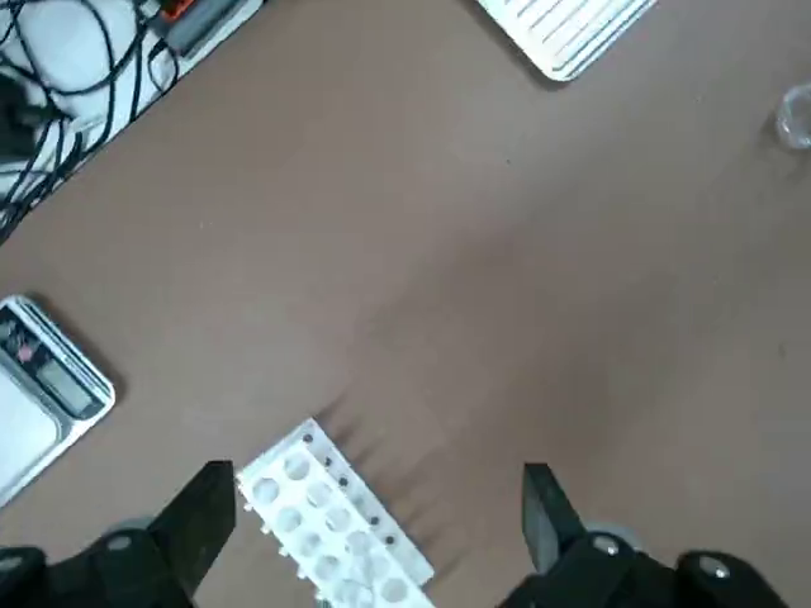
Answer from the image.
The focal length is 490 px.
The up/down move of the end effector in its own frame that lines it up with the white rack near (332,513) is 17 centimeters down.
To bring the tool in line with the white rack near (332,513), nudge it left.
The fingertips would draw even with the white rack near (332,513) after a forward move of 27 centimeters.
